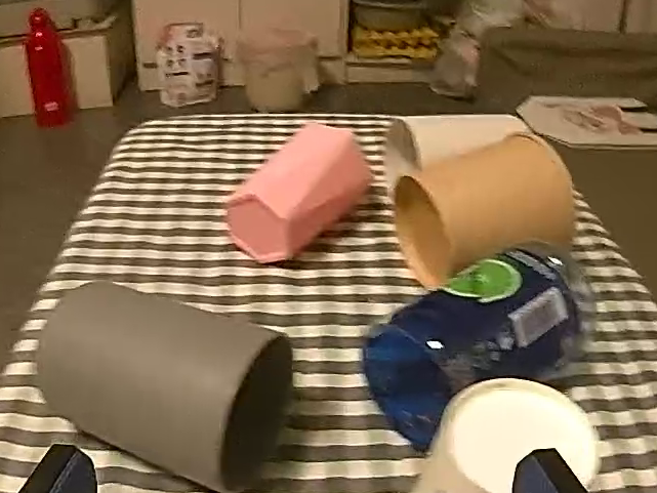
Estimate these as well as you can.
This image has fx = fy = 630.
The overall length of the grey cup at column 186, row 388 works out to 11.6cm.
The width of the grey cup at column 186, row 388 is 6.5cm.
